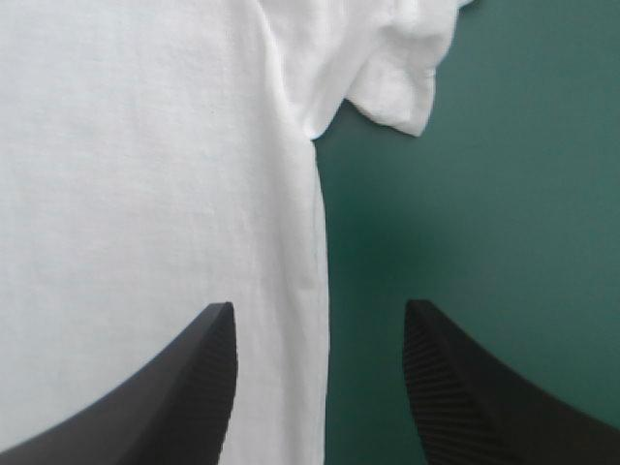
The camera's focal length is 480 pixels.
estimated depth of point (x=542, y=33) ... 177 millimetres
point (x=214, y=186) depth (from camera) ... 190 millimetres
point (x=209, y=46) camera distance ... 186 millimetres
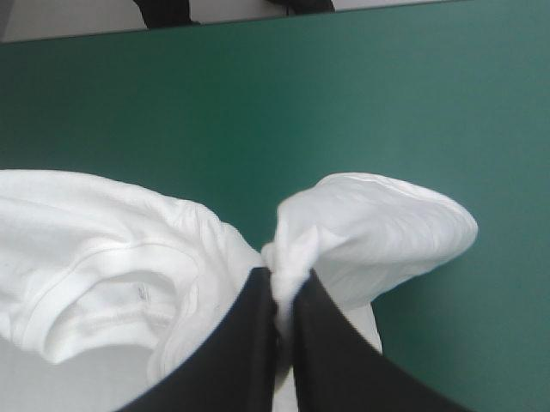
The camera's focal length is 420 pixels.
estimated depth of point (x=233, y=317) ... 91 millimetres
point (x=328, y=112) depth (from camera) ... 395 millimetres
point (x=89, y=86) camera distance ... 492 millimetres
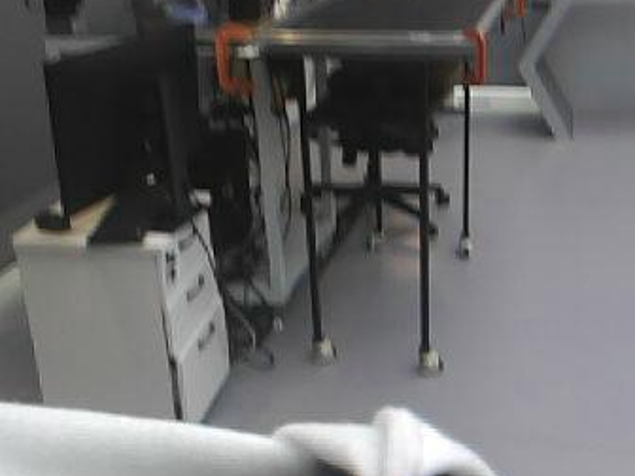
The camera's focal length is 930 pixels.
estimated depth of point (x=137, y=250) ... 2169 millimetres
point (x=269, y=306) depth (from camera) ... 2947 millimetres
point (x=530, y=65) camera distance ... 4274 millimetres
